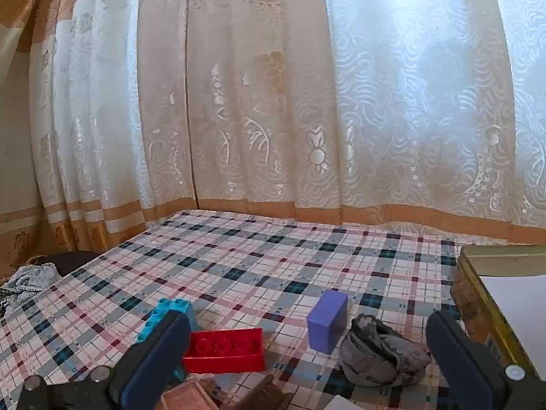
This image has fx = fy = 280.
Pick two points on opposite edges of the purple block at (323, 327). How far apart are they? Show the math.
True size ≈ 5.2 cm
Edges: (311, 348), (343, 293)
Size in pixels = sqrt((343 - 311)^2 + (348 - 293)^2) = 64 px
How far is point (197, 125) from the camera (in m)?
0.488
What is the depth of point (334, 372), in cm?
19.8
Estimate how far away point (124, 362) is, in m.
0.066
